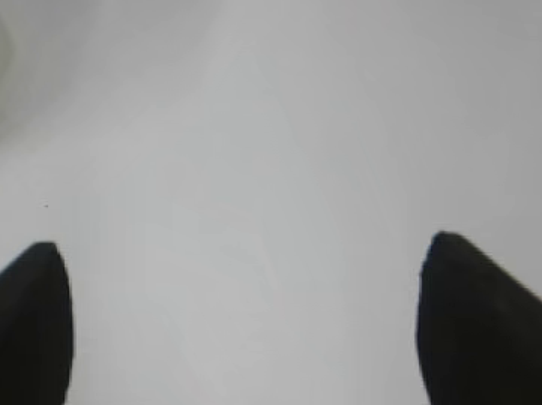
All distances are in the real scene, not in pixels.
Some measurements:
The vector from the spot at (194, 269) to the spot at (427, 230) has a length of 111 millimetres.
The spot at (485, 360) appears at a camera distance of 96 millimetres.
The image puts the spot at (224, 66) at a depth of 412 millimetres.
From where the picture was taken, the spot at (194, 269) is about 343 millimetres away.
